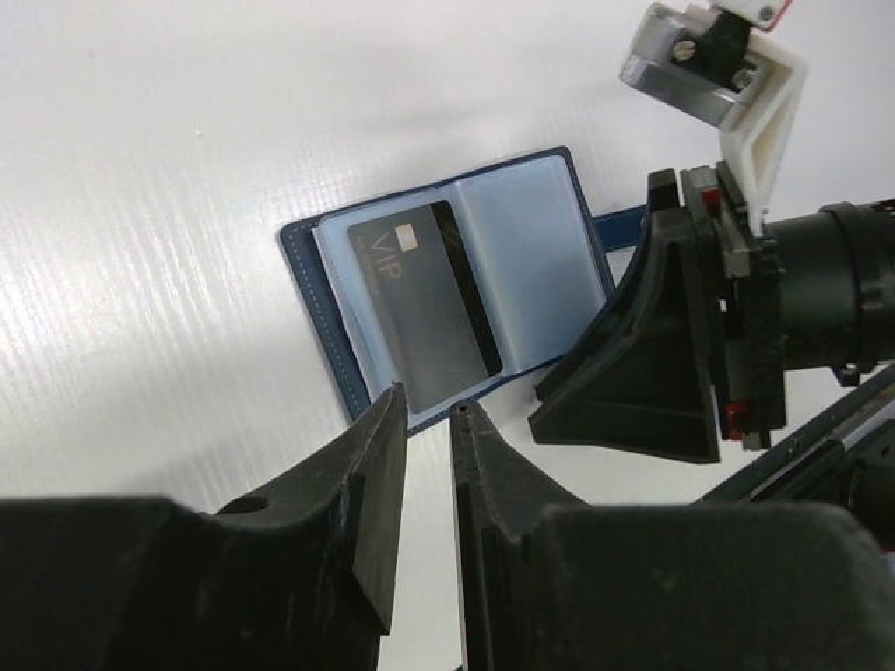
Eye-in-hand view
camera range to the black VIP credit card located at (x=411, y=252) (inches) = 9.6
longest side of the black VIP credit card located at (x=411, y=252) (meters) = 0.085
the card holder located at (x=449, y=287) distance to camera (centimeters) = 25.2
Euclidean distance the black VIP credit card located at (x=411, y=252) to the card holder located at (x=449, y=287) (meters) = 0.024
